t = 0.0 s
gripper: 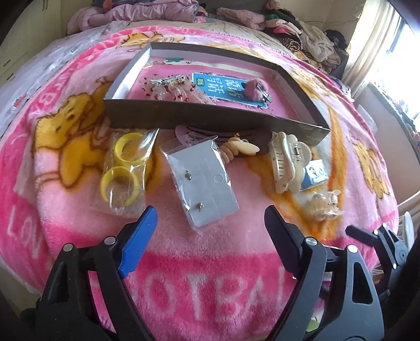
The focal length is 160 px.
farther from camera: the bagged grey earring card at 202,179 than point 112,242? Yes.
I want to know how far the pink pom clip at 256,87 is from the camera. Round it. 22 cm.
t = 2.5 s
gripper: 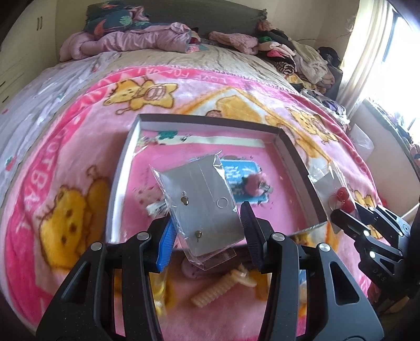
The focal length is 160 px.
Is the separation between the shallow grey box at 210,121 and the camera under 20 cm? No.
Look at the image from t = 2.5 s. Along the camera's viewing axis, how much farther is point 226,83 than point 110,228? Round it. 40 cm.
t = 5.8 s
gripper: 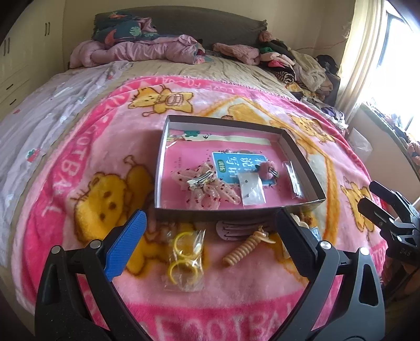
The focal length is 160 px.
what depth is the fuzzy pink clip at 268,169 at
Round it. 28 cm.
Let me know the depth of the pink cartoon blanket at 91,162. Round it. 26 cm.
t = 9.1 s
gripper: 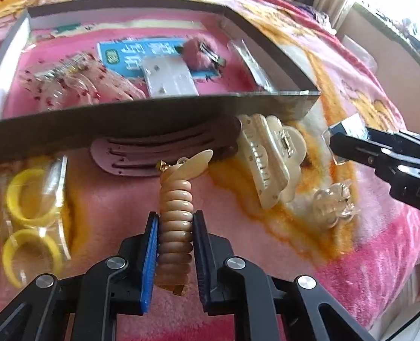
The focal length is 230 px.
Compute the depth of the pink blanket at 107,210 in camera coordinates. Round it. 13 cm.
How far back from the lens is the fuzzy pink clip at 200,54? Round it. 21 cm.
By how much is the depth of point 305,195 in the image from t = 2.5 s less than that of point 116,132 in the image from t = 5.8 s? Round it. 7 cm.
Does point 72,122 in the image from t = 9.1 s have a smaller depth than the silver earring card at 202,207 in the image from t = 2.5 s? No.
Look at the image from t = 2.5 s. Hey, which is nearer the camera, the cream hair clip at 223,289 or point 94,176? The cream hair clip at 223,289.
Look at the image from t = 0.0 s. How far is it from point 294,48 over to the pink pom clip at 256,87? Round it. 155 cm.
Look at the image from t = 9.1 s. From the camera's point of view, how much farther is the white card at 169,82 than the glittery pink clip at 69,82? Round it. 6 cm.
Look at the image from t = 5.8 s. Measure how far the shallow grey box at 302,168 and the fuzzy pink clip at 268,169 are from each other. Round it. 11 cm.
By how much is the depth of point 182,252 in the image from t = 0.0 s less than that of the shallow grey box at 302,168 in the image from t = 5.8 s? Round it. 21 cm.
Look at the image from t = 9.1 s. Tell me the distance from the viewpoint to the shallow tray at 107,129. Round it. 14 cm.
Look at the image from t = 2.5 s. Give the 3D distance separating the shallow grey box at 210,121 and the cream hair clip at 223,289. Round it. 28 cm.
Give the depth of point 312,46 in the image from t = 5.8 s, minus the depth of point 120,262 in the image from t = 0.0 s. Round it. 141 cm.
